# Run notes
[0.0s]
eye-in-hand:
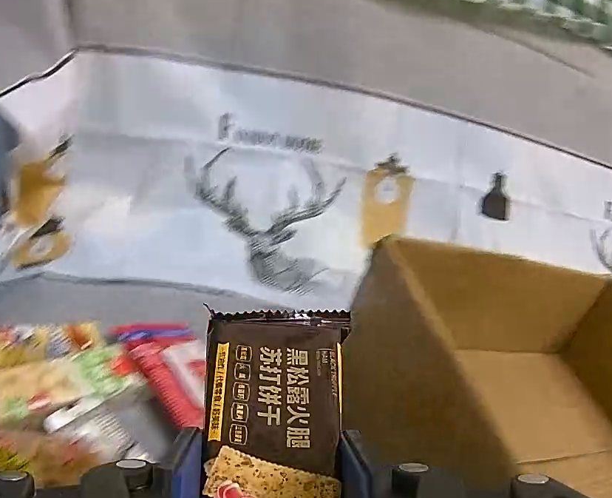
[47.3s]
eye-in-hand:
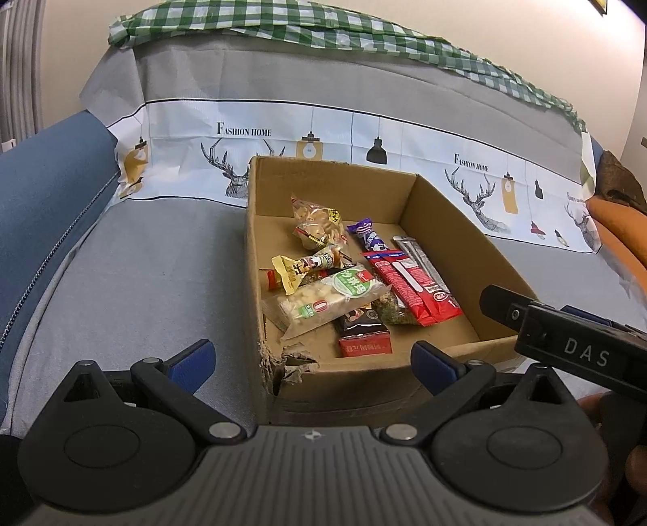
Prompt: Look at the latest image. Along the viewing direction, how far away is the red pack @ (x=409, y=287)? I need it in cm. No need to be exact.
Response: 33 centimetres.

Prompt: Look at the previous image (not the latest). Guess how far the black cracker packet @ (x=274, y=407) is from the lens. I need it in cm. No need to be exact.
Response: 14 centimetres.

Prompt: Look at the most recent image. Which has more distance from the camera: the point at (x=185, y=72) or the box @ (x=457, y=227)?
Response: The point at (x=185, y=72).

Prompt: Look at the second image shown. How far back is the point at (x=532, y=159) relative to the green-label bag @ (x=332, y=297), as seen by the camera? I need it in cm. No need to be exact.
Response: 47 centimetres.

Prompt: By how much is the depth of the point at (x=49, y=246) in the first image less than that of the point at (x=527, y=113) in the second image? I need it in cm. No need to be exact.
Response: 24 centimetres.

